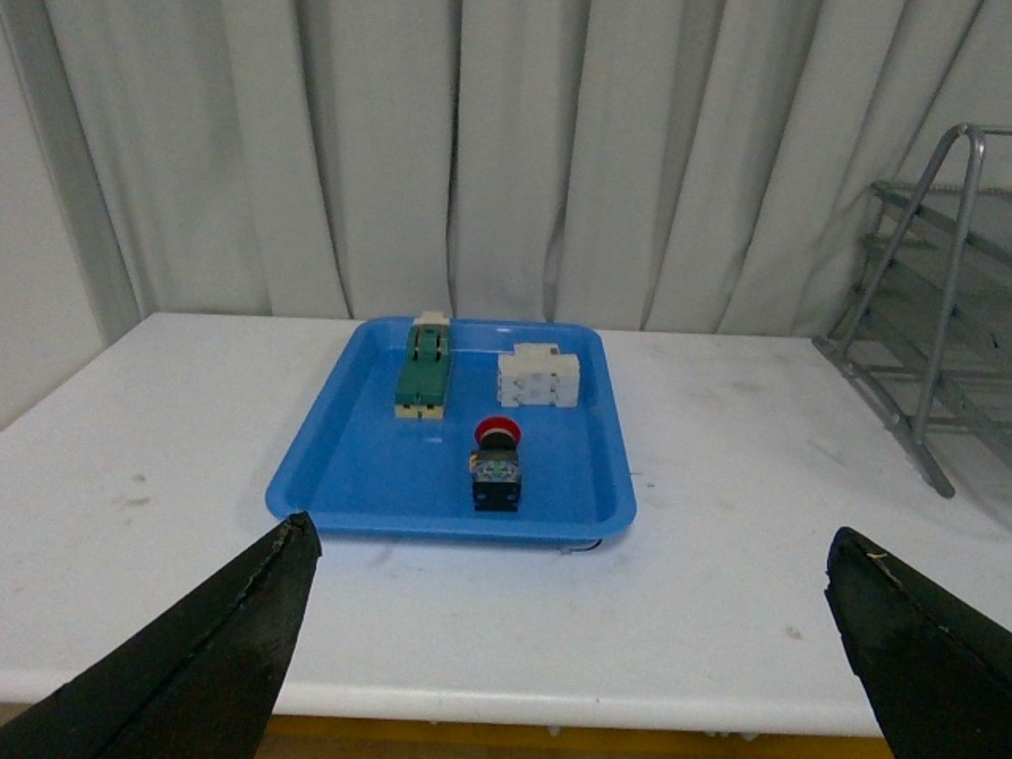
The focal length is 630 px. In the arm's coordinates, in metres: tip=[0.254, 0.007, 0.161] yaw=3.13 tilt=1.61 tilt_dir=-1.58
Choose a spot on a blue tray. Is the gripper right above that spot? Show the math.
Blue tray: pixel (340, 476)
Spot straight below the gripper: below the image
Error right in the image ≈ -0.132 m
Error up in the image ≈ 0.337 m
Image right, in the arm's axes = (cos(yaw), sin(yaw)) = (cos(3.13), sin(3.13)) = (-1.000, 0.012)
Image up, in the arm's axes = (-sin(yaw), cos(yaw)) = (-0.012, -1.000)
Move = error right × image right + error up × image up = -0.132 × (-1.000, 0.012) + 0.337 × (-0.012, -1.000) = (0.128, -0.339) m
Goal = tip + move = (0.254, 0.007) + (0.128, -0.339) = (0.382, -0.332) m
Length of the move = √(0.128² + (-0.339)²) = 0.362 m
Lined up (within 0.02 m)? 0.362 ≥ 0.02, so no
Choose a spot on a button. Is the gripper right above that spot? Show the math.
Button: pixel (498, 465)
Spot straight below the gripper: below the image
Error right in the image ≈ -0.006 m
Error up in the image ≈ 0.314 m
Image right, in the arm's axes = (cos(yaw), sin(yaw)) = (cos(3.13), sin(3.13)) = (-1.000, 0.012)
Image up, in the arm's axes = (-sin(yaw), cos(yaw)) = (-0.012, -1.000)
Move = error right × image right + error up × image up = -0.006 × (-1.000, 0.012) + 0.314 × (-0.012, -1.000) = (0.002, -0.314) m
Goal = tip + move = (0.254, 0.007) + (0.002, -0.314) = (0.256, -0.307) m
Length of the move = √(0.002² + (-0.314)²) = 0.314 m
Lined up (within 0.02 m)? 0.314 ≥ 0.02, so no
